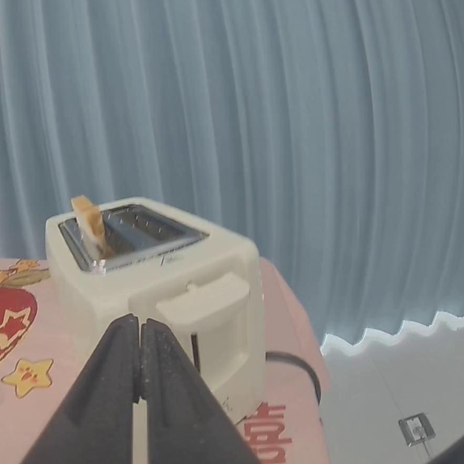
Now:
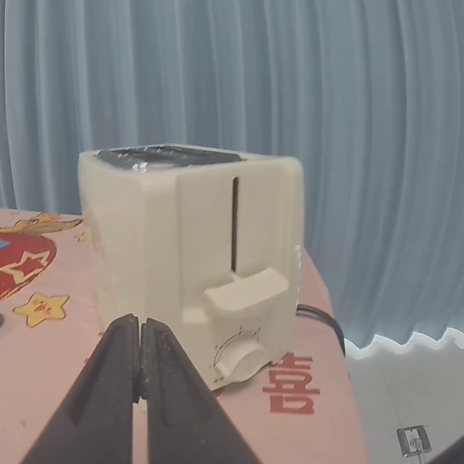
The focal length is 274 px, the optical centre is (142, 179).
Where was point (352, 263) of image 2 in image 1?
[334, 266]
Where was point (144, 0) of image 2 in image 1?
[104, 27]
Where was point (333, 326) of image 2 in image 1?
[305, 368]
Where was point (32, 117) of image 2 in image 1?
[2, 153]
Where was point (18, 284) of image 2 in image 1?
[3, 349]
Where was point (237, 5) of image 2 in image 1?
[197, 25]
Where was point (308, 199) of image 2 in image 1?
[284, 210]
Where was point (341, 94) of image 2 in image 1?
[307, 104]
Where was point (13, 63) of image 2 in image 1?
out of view
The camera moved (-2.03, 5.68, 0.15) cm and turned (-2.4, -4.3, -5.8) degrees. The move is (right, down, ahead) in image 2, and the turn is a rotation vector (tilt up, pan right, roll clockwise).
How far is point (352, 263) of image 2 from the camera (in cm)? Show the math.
Same point in image 1: (334, 266)
Lens distortion: too large to triangulate
Estimated depth ≈ 87.4 cm
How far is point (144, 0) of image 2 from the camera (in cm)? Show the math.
Same point in image 1: (104, 27)
Lens distortion: too large to triangulate
Estimated depth ≈ 91.6 cm
